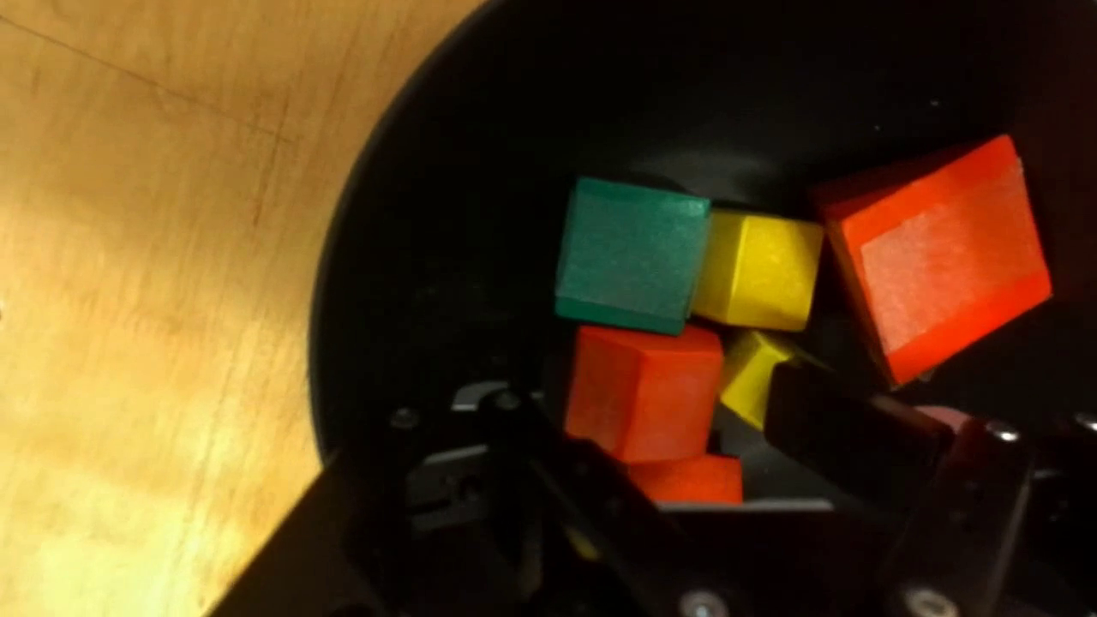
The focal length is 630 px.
Q1. If you index the photo as a matrix with rows counted from the top, does the orange-red block seen at (645, 375) sit in a later row than the yellow cube seen at (759, 271)?
A1. yes

Q2. If you covered the half of the photo that does show the yellow cube seen at (759, 271), which half would stay visible, right or left?
A2. left

Q3. Which side edge, left or right, could the yellow cube seen at (759, 271) reach only after the longer sideways trip?
A3. left

Q4. Which of the orange-red block seen at (645, 375) or the green cube seen at (638, 228) would a wiper moving downward from the image's top border reach sooner?
A4. the green cube

